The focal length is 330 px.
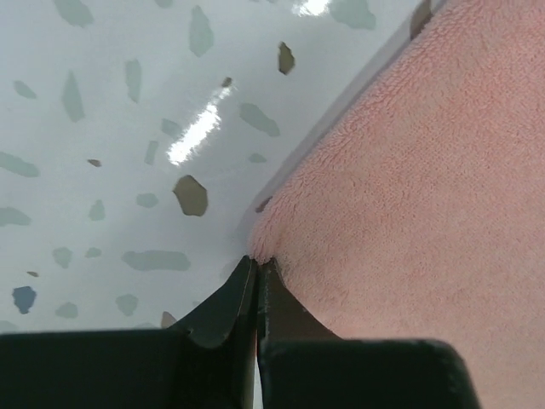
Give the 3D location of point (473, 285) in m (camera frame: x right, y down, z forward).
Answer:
(0.091, 0.036, 0.153)

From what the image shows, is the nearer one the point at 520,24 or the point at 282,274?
the point at 520,24

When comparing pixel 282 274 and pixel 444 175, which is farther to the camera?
pixel 282 274

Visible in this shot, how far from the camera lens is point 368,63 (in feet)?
0.387

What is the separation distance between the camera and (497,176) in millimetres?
132

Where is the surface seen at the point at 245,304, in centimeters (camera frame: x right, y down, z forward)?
(-0.9, 2.6, 9.0)

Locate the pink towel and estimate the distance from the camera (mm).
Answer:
[409,197], 136 mm

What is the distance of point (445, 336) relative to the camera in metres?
0.166

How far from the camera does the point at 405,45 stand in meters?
0.115

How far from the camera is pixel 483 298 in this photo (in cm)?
15.6

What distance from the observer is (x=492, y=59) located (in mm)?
115

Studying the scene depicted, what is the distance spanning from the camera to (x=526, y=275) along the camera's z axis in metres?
0.150

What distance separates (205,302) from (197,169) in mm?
63

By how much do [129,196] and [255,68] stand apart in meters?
0.076

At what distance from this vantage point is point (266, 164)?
5.32 inches

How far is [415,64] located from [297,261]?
0.091 m

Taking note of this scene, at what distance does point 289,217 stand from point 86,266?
102 mm

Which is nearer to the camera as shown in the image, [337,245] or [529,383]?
[337,245]
